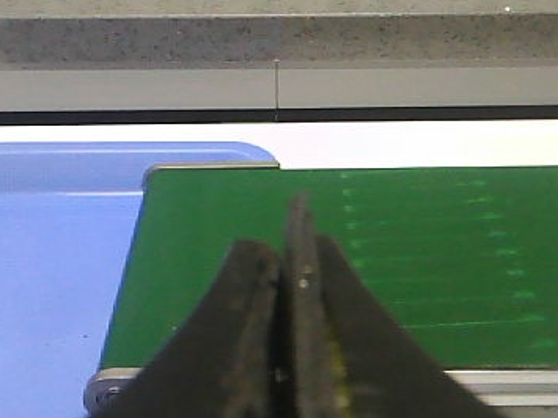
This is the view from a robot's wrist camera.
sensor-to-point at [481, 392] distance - 33.8 cm.
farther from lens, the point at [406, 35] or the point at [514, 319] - The point at [406, 35].
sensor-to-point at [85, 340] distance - 43.3 cm.
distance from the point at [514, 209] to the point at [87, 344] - 24.0 cm.
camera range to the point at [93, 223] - 51.5 cm.
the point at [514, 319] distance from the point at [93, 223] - 28.2 cm.
